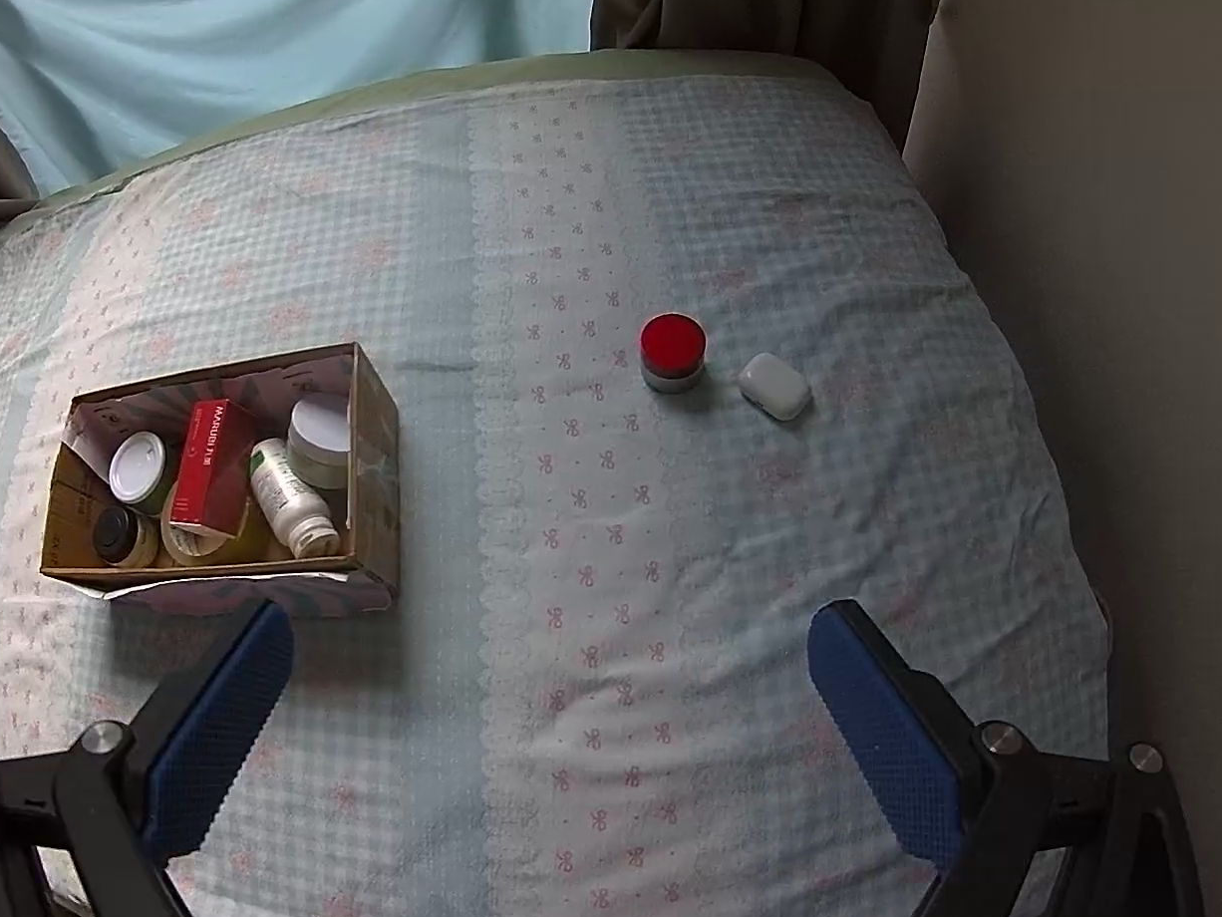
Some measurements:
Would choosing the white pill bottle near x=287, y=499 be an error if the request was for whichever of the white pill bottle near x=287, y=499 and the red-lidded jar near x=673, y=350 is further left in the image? no
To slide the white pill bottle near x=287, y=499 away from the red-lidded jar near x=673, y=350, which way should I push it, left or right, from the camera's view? left
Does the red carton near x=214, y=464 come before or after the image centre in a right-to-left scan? after
